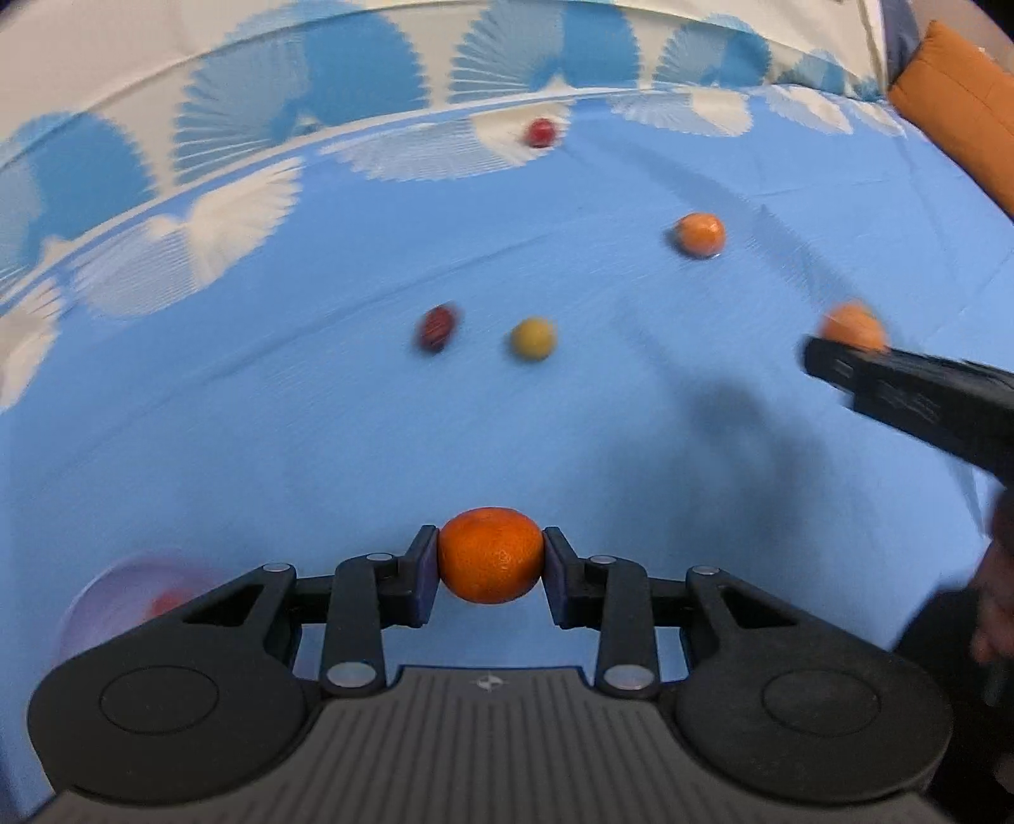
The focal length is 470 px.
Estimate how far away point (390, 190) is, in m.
0.37
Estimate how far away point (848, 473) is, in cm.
23.1
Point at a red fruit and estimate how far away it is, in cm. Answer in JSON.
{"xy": [438, 324], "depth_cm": 27.8}
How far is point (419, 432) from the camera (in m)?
0.26
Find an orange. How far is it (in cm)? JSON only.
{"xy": [491, 547], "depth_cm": 12.5}
